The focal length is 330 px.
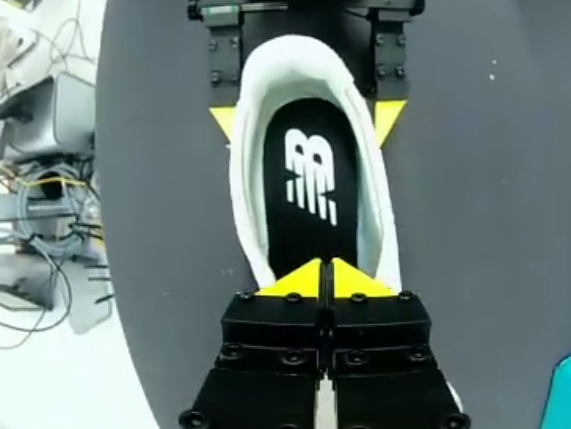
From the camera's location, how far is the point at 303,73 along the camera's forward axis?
148mm

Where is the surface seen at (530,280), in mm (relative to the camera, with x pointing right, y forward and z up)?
(207, 229, -70)

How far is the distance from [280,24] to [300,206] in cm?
14.7

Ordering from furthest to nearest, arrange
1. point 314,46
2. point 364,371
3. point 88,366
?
point 88,366 > point 314,46 > point 364,371

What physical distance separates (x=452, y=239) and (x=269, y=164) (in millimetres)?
150

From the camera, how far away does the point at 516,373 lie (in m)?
0.24

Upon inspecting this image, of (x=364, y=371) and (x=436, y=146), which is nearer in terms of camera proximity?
(x=364, y=371)

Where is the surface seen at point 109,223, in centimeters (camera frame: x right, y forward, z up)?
(-15.7, 26.8, -1.6)

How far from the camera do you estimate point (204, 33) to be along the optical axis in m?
0.24

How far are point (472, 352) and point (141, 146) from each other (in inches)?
13.03

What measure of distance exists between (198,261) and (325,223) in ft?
0.37

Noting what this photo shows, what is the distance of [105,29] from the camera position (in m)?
0.25

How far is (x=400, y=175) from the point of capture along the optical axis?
0.23 meters

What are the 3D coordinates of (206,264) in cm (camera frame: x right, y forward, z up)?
(-6.3, 25.8, -4.1)

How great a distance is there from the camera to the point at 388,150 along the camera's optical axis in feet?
0.76

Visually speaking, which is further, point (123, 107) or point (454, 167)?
point (123, 107)

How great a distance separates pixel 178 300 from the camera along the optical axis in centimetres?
26.5

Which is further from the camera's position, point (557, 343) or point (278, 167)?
point (557, 343)

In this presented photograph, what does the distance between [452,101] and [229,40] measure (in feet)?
0.56

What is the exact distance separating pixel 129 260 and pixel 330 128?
0.20m

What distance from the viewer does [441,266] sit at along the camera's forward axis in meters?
0.24

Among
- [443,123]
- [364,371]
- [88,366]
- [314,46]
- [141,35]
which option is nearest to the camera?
[364,371]

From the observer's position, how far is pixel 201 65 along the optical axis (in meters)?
0.24
